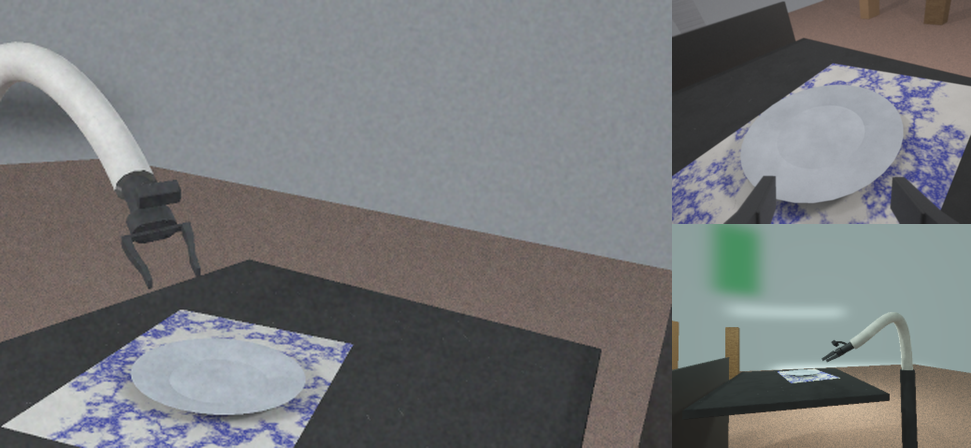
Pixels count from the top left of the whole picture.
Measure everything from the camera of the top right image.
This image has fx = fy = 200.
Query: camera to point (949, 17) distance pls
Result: Somewhere near 227.1 cm.
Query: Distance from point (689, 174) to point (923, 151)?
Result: About 29.7 cm apart.
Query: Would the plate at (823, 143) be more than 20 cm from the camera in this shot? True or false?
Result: True.
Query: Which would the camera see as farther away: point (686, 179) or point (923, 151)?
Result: It would be point (686, 179).
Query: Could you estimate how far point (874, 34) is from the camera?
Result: Depth: 232.4 cm.
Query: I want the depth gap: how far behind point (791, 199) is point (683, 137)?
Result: Looks like 14.9 cm.
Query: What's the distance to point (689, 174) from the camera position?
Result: Approximately 26.6 cm.
